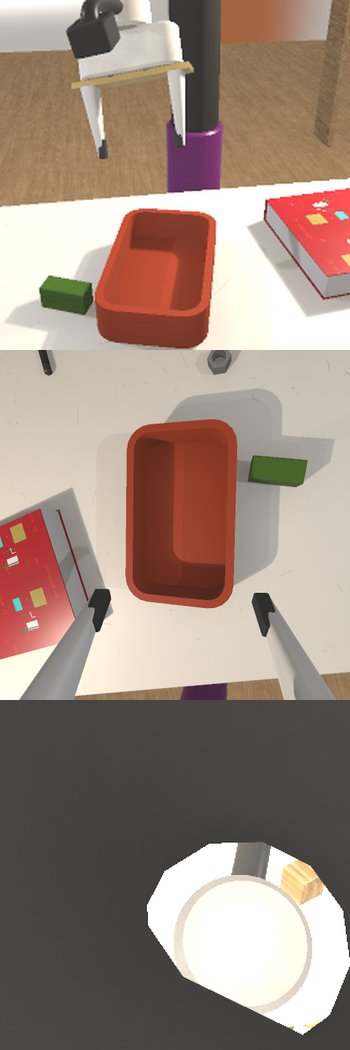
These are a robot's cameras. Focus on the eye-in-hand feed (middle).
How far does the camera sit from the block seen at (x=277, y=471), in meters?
Around 0.185 meters.
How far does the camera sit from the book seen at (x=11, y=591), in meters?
Around 0.253 meters.
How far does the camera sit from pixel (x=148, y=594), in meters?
Around 0.204 meters.
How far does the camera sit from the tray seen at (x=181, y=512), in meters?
Around 0.227 meters.
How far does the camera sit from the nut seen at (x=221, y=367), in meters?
Around 0.206 meters.
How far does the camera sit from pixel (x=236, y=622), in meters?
Around 0.220 meters.
